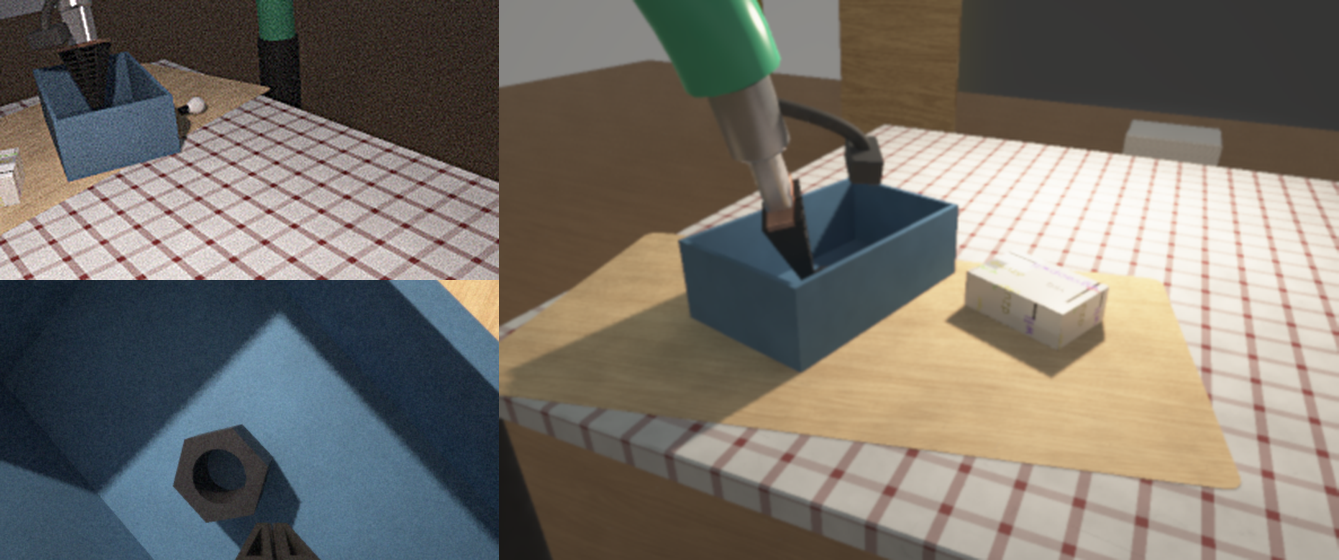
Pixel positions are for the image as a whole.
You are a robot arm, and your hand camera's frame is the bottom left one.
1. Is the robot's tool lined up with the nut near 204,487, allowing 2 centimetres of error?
no
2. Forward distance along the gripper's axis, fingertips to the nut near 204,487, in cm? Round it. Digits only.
3
